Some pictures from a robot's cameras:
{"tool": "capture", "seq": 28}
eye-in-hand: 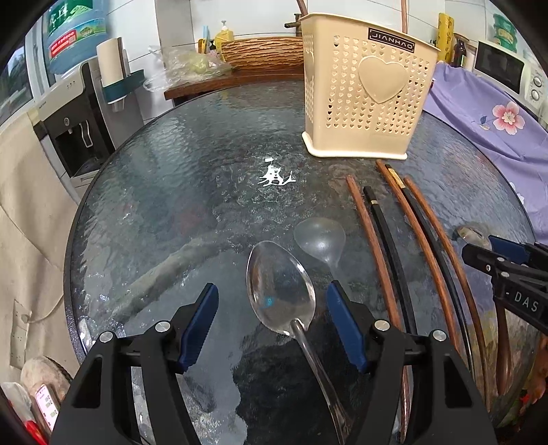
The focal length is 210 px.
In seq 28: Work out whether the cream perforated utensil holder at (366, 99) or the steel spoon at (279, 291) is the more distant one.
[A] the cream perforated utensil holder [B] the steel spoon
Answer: [A]
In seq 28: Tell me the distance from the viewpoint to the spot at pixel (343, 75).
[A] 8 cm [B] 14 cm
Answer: [B]
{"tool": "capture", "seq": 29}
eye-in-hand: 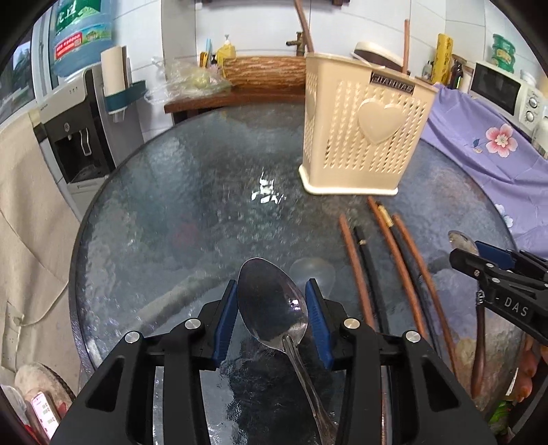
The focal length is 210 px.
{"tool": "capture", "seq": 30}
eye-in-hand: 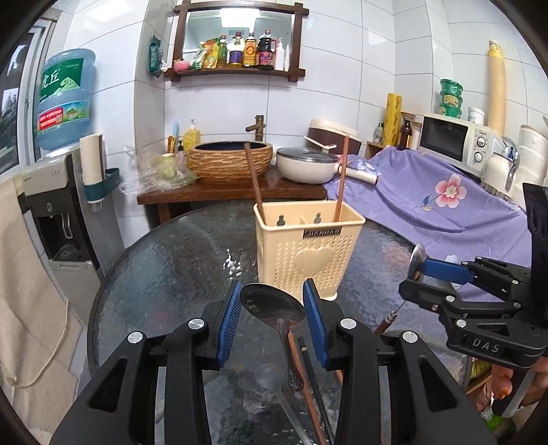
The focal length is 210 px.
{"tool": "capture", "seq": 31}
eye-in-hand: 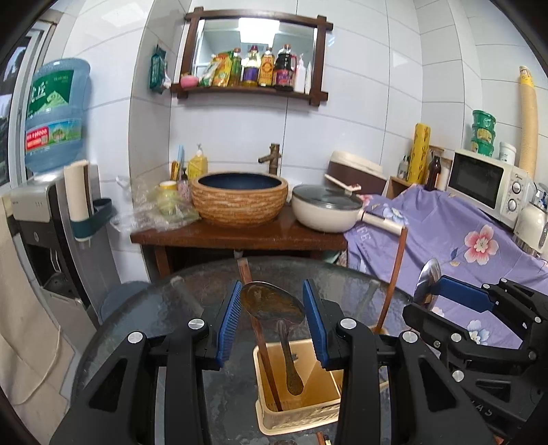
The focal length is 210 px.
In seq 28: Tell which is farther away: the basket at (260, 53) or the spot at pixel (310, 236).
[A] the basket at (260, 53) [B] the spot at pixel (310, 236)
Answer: [A]
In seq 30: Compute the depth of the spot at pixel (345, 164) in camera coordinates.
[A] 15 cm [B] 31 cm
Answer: [B]
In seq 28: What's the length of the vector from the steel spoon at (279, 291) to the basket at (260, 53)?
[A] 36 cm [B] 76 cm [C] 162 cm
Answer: [B]
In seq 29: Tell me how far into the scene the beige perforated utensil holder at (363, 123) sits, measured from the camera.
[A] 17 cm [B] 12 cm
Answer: [A]
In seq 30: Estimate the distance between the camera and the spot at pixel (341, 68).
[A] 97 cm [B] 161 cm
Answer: [A]
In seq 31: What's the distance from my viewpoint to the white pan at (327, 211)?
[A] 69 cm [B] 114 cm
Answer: [A]
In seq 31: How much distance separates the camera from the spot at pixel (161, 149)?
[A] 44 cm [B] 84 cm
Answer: [B]
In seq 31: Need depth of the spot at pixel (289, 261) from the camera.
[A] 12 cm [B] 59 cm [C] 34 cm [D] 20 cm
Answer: [B]
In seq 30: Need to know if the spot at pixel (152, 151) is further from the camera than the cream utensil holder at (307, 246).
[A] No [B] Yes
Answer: [B]
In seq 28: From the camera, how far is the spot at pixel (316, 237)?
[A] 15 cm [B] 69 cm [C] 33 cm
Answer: [A]
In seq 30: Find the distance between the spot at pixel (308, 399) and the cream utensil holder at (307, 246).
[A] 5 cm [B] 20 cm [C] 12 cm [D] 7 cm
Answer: [B]
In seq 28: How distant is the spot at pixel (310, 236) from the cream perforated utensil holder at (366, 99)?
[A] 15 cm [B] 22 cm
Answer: [A]
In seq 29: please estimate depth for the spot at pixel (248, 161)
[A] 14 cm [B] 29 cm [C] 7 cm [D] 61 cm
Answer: [B]
